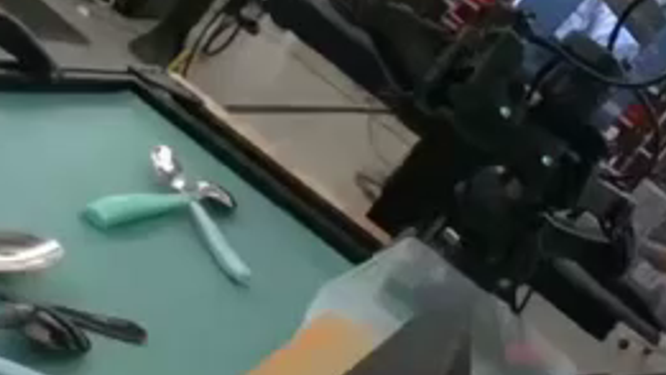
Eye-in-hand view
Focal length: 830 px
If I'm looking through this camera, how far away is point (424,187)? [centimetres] I'd estimate 119.3 centimetres.
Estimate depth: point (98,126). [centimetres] It's about 72.4 centimetres away.
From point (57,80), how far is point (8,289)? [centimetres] Straight line: 29.7 centimetres.
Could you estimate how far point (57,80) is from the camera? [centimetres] That's 72.1 centimetres.
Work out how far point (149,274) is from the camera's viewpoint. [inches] 22.2 inches.
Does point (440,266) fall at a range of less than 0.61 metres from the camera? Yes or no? no
